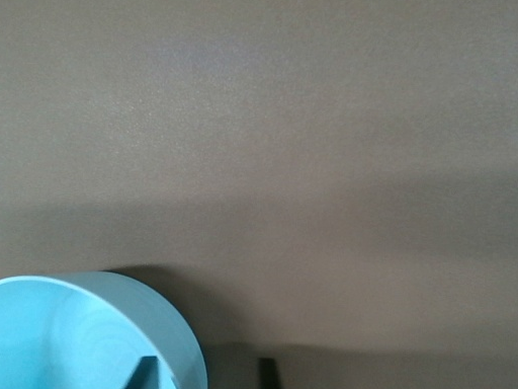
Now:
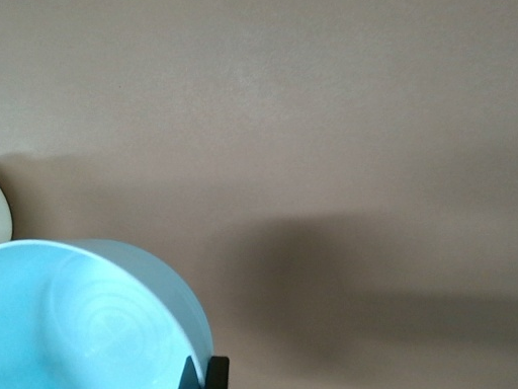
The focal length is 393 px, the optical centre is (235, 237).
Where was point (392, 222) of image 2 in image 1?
out of view
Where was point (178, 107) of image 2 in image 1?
out of view
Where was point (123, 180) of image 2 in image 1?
out of view
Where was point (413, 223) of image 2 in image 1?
out of view
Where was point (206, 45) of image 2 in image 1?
out of view
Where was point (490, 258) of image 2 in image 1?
out of view
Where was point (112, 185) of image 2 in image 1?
out of view
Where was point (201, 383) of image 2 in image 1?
on the gripper
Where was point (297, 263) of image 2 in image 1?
out of view
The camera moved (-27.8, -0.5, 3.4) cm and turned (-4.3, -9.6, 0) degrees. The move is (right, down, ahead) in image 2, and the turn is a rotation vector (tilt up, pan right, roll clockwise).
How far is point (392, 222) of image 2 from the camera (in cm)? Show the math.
In image 1: out of view, so can't triangulate
Estimated depth ~ 23.3 cm
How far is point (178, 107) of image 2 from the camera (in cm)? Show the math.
In image 1: out of view, so can't triangulate
Estimated depth ~ 27.4 cm
